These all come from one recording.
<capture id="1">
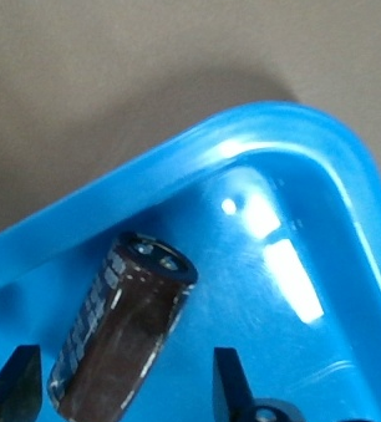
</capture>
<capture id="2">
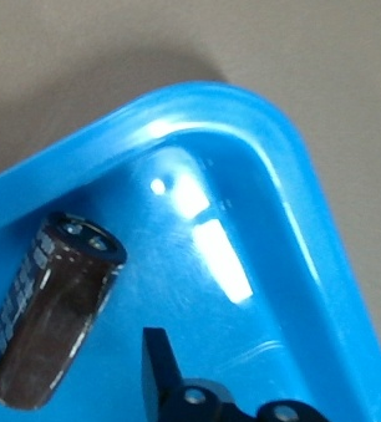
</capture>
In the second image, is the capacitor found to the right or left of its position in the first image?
Left

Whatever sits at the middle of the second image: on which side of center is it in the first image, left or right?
Right

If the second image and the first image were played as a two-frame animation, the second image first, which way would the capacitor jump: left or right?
Right

